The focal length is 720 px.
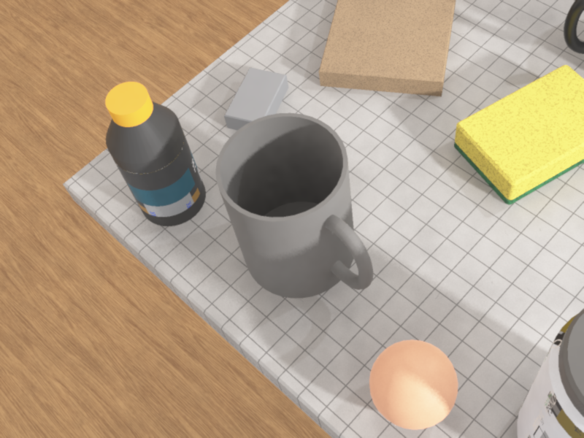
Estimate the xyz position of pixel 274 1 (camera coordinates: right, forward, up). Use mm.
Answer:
(-43, 1815, 547)

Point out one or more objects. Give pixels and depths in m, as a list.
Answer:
- mug (290, 184): 0.562 m
- bottle (153, 156): 0.516 m
- sponge (527, 135): 0.560 m
- ball (413, 385): 0.442 m

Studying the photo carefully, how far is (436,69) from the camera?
0.619m

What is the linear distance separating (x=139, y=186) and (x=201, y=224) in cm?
6.7

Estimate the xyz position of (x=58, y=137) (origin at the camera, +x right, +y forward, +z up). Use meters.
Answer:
(-0.537, 1.660, 0.187)

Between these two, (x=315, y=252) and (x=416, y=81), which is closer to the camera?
(x=315, y=252)

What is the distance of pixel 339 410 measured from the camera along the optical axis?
495 mm

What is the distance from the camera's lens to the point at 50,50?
1.816 meters

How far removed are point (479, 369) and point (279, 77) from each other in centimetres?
30.2

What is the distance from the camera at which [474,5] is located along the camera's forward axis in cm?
68.1

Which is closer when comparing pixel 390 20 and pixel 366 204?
pixel 366 204

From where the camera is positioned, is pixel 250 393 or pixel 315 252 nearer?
pixel 315 252

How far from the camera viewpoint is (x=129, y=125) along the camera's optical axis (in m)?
0.500

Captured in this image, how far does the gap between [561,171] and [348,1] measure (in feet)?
0.834

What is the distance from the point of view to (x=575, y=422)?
1.171ft

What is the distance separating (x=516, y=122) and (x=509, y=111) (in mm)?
12

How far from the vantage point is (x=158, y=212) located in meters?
0.573

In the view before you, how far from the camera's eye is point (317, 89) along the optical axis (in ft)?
2.131
